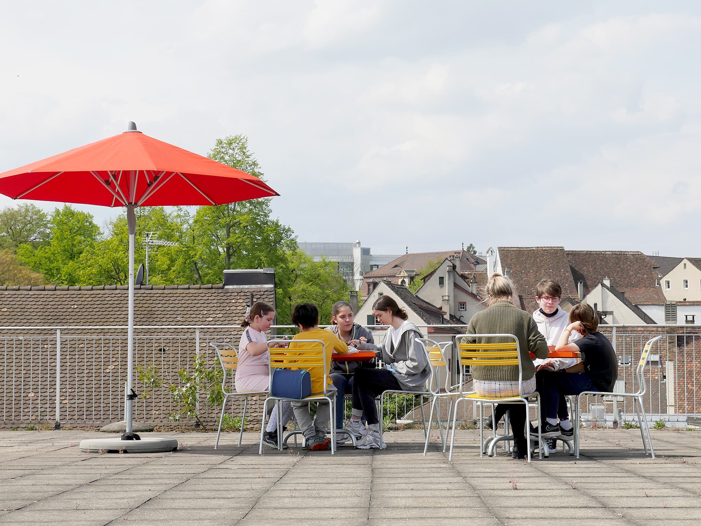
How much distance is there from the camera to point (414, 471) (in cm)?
1129

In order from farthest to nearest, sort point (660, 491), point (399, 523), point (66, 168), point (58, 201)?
1. point (58, 201)
2. point (66, 168)
3. point (660, 491)
4. point (399, 523)

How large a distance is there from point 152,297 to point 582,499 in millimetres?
37922

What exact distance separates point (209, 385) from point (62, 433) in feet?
6.66

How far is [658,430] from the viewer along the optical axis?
18508 mm

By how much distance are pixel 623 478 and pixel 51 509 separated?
393cm

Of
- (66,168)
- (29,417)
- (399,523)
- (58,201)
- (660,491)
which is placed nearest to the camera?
(399,523)

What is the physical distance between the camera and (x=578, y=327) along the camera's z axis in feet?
43.3

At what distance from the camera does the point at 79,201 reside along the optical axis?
16.0 meters

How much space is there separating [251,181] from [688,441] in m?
5.22

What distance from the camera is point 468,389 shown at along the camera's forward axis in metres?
23.5

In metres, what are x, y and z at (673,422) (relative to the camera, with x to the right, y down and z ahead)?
(4.08, 2.01, 19.85)

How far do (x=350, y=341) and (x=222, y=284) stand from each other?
31914 mm

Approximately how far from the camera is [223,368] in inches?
602

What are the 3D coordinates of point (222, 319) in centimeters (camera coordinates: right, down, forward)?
(-360, 159, 4423)

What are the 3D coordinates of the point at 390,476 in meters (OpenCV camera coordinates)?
(0.27, 1.45, 10.70)

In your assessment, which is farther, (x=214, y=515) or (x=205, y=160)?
(x=205, y=160)

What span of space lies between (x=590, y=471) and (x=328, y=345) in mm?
3281

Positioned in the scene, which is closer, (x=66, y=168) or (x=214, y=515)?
(x=214, y=515)

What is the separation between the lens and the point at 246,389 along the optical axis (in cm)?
1442

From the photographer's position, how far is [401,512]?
796 centimetres

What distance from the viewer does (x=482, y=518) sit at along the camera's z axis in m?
7.63

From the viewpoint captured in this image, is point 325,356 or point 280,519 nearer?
point 280,519
